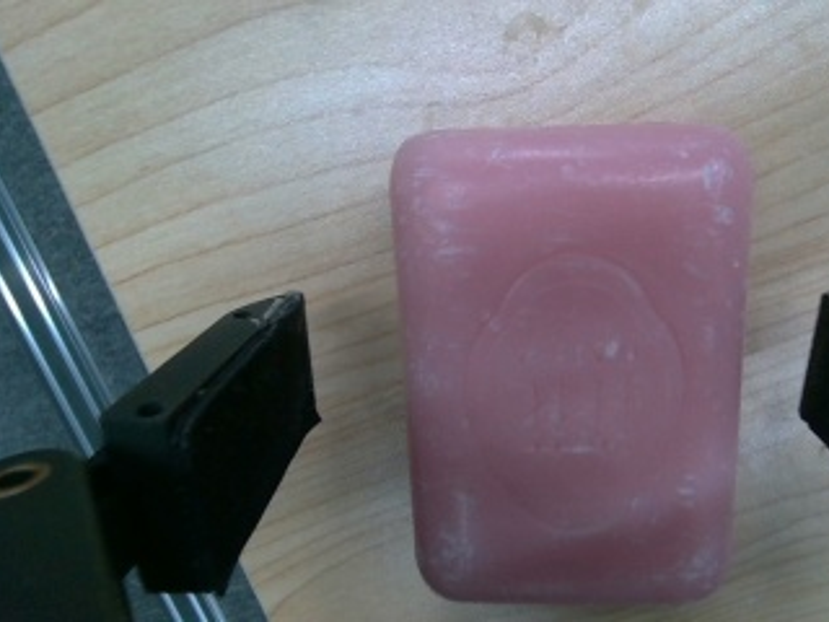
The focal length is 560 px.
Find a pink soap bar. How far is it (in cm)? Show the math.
Position in the image: (571, 226)
Opposite edges: (408, 364), (739, 364)
Size in pixels = 739 - 408 = 331 px
Real size ~ 4.7 cm
Depth = focal length * real size / size in pixels = 560 * 4.7 / 331 = 8.0 cm
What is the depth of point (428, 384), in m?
0.084
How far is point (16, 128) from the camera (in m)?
0.798
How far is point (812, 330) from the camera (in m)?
0.108
